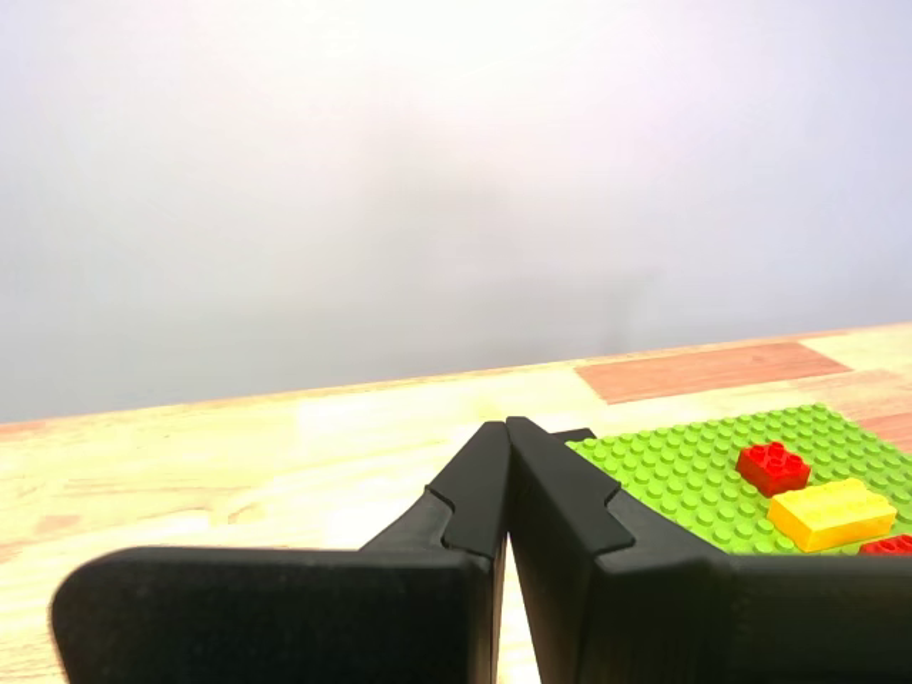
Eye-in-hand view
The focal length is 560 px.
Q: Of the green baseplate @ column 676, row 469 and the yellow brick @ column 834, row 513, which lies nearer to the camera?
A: yellow brick
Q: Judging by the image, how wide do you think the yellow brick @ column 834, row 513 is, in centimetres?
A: 3.8
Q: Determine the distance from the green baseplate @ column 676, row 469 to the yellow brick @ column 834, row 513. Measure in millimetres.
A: 98
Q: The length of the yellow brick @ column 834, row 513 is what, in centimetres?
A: 6.5
